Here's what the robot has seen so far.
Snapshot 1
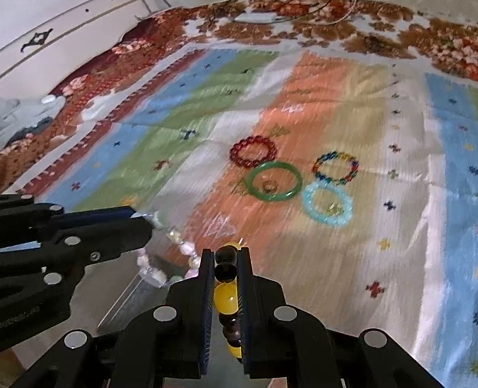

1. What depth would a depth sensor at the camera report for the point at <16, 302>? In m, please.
0.068 meters
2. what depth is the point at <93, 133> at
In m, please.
0.552 meters
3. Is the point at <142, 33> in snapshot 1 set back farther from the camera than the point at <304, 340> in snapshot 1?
yes
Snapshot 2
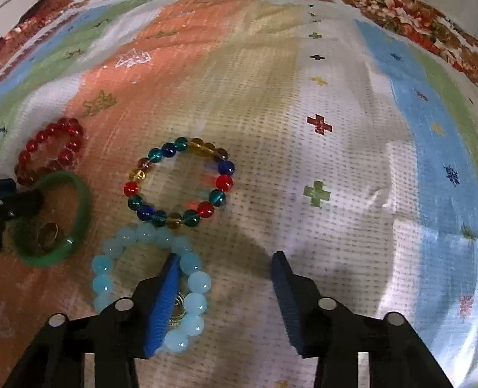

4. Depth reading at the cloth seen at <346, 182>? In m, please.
0.139 meters
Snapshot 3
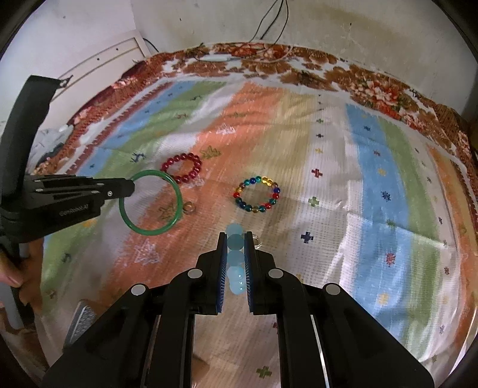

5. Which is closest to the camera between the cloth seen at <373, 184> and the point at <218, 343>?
the point at <218, 343>
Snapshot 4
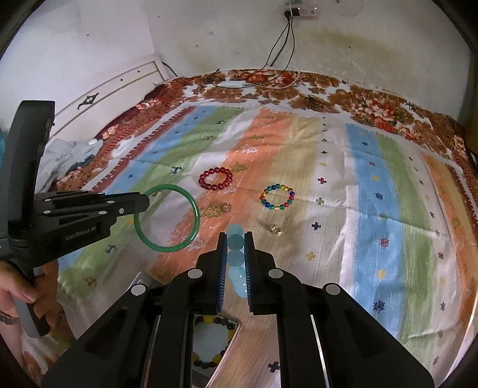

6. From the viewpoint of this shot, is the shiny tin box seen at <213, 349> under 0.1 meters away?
no
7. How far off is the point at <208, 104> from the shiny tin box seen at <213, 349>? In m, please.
0.821 meters
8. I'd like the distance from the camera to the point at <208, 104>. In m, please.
0.726 meters
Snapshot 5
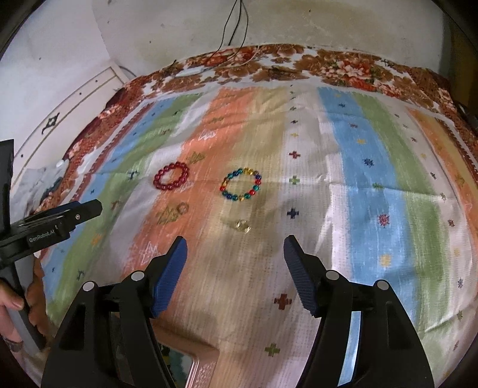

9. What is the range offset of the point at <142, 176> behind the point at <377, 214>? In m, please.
0.141 meters
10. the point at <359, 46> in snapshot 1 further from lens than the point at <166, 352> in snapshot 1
yes
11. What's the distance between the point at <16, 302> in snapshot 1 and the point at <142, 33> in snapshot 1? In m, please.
1.148 meters
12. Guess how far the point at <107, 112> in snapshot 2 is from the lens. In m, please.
0.171 meters
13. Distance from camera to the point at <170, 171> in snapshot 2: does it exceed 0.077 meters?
yes
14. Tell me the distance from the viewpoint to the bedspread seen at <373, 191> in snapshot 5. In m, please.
0.230 meters
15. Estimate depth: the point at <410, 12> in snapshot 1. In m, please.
0.686 meters
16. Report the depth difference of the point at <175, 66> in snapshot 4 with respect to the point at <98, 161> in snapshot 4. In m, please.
0.463 meters
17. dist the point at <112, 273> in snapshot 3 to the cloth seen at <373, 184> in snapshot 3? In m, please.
0.435 meters
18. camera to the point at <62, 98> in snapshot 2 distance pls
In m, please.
0.181 meters
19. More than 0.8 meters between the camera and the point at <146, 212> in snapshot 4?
no
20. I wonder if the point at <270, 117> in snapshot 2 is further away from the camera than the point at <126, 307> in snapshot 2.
yes
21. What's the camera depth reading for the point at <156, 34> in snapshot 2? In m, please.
0.239 meters
